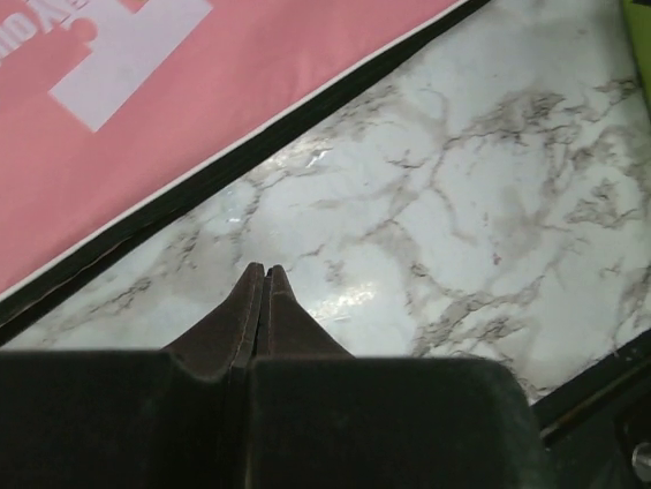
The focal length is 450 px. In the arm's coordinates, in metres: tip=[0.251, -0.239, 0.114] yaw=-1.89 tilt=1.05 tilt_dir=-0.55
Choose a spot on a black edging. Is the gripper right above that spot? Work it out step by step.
Black edging: pixel (7, 318)
Where the gripper would land: (201, 276)
Offset right in the picture ≈ -0.090 m
Offset up in the picture ≈ -0.019 m
Picture right, in the arm's axes = (cos(yaw), sin(yaw)) = (cos(-1.89), sin(-1.89)) = (-0.314, -0.949)
Picture up, in the arm's axes = (-sin(yaw), cos(yaw)) = (0.949, -0.314)
Move = offset right * picture right + offset up * picture up = -0.090 * (-0.314, -0.949) + (-0.019) * (0.949, -0.314) = (0.010, 0.091) m
Goal = tip + move = (0.251, -0.239) + (0.010, 0.091) = (0.261, -0.148) m
Length of the move = sqrt(0.010^2 + 0.091^2) = 0.092 m
Lined up (within 0.02 m)? 0.092 >= 0.02, so no
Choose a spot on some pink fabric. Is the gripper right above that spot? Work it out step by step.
Pink fabric: pixel (133, 55)
Where the gripper would land: (201, 276)
Offset right in the picture ≈ -0.041 m
Offset up in the picture ≈ 0.105 m
Picture right, in the arm's axes = (cos(yaw), sin(yaw)) = (cos(-1.89), sin(-1.89)) = (-0.314, -0.949)
Picture up, in the arm's axes = (-sin(yaw), cos(yaw)) = (0.949, -0.314)
Move = offset right * picture right + offset up * picture up = -0.041 * (-0.314, -0.949) + 0.105 * (0.949, -0.314) = (0.113, 0.006) m
Goal = tip + move = (0.251, -0.239) + (0.113, 0.006) = (0.364, -0.233) m
Length of the move = sqrt(0.113^2 + 0.006^2) = 0.113 m
Lined up (within 0.02 m)? 0.113 >= 0.02, so no
